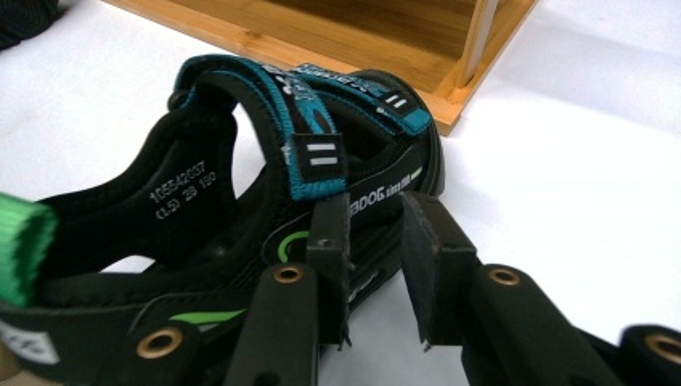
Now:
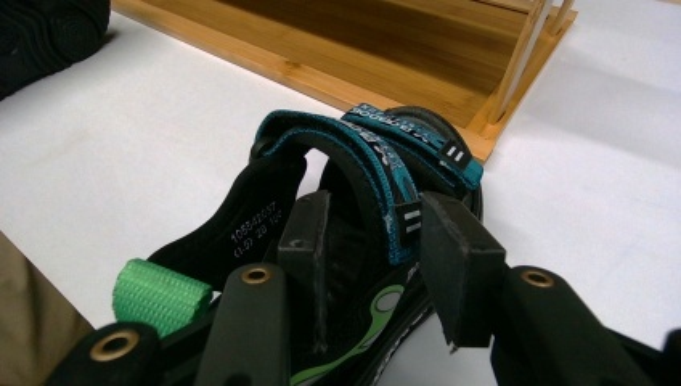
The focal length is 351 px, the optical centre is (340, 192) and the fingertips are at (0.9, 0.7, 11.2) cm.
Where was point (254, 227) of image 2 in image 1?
[180, 188]
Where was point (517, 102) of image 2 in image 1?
[488, 65]
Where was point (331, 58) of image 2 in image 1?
[295, 28]
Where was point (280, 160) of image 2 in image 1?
[198, 111]
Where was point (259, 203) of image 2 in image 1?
[183, 161]
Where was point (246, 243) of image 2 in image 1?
[171, 204]
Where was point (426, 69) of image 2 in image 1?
[392, 35]
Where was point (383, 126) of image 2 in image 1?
[318, 79]
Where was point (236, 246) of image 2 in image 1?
[159, 207]
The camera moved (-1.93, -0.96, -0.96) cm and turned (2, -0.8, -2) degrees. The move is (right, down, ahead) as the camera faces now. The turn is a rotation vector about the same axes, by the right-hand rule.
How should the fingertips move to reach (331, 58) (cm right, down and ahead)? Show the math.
Match in image 1: (295, 28)
Lens distortion: small
Without the rotation = (295, 28) rotated by (-2, 0.8, 2) degrees = (306, 42)
Parallax in x = 306 - 331 = -25 px
Pixels from centre = 306 - 340 = -34 px
Depth = (focal length * move right - pixels from centre * move ahead) / parallax = (351 * (-1.93) - (-34) * (-0.96)) / (-25) = (-677.43 - 32.64) / (-25) = -710.07 / (-25) = 28.4 cm
Right of the camera = (x - centre x) * depth / focal length = (331 - 340) * 28.4 / 351 = -0.7 cm
Down from the camera = (y - centre y) * depth / focal length = (58 - 192) * 28.4 / 351 = -10.8 cm
Offset = (right, down, depth) - fingertips = (-0.7, -10.8, 28.4) - (0.9, 0.7, 11.2) = (-1.6, -11.5, 17.2) cm
Between the fingers? no
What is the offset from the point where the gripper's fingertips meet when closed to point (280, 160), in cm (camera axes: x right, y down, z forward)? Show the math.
Match in image 1: (198, 111)
Lens distortion: small
Without the rotation = (198, 111) rotated by (-2, 0.8, 2) degrees = (207, 119)
Parallax in x = 207 - 280 = -73 px
Pixels from centre = 207 - 340 = -133 px
Depth = (focal length * move right - pixels from centre * move ahead) / parallax = (351 * (-1.93) - (-133) * (-0.96)) / (-73) = (-677.43 - 127.68) / (-73) = -805.11 / (-73) = 11.0 cm
Right of the camera = (x - centre x) * depth / focal length = (280 - 340) * 11.0 / 351 = -1.9 cm
Down from the camera = (y - centre y) * depth / focal length = (160 - 192) * 11.0 / 351 = -1.0 cm
Offset = (right, down, depth) - fingertips = (-1.9, -1.0, 11.0) - (0.9, 0.7, 11.2) = (-2.8, -1.7, -0.2) cm
Between the fingers? maybe
